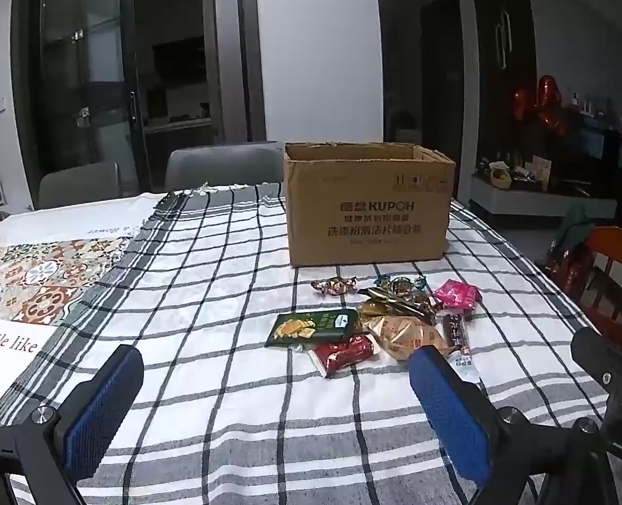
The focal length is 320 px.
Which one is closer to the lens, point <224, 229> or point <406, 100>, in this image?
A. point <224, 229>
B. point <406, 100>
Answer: A.
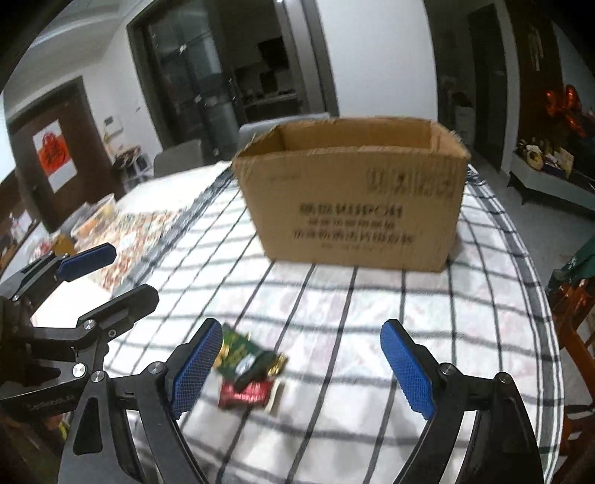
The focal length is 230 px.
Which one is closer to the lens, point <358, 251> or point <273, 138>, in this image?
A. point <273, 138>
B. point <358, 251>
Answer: B.
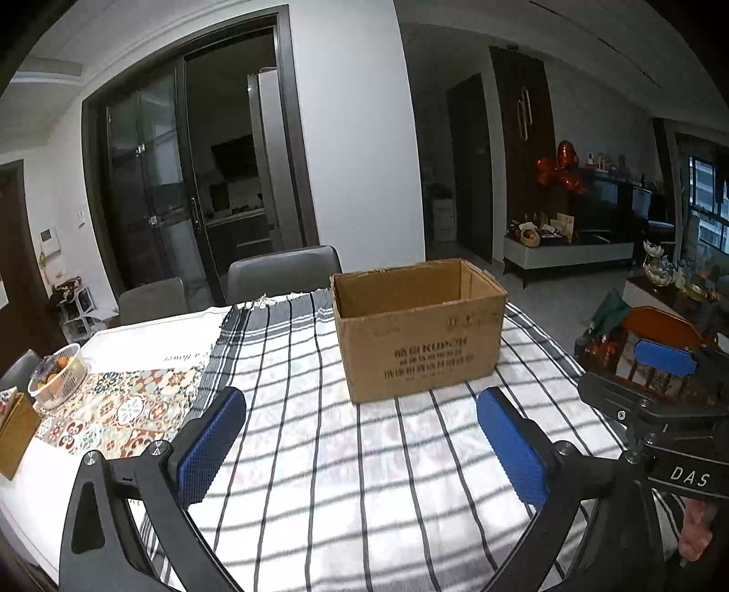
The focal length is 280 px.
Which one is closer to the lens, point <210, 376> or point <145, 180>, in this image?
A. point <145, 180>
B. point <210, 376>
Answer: B.
